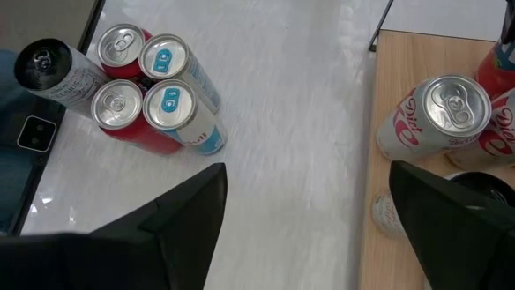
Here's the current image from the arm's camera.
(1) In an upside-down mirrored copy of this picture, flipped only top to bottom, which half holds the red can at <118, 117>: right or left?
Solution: left
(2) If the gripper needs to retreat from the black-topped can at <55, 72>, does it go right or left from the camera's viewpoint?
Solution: right
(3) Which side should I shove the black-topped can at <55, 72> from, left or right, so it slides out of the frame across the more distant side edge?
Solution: left
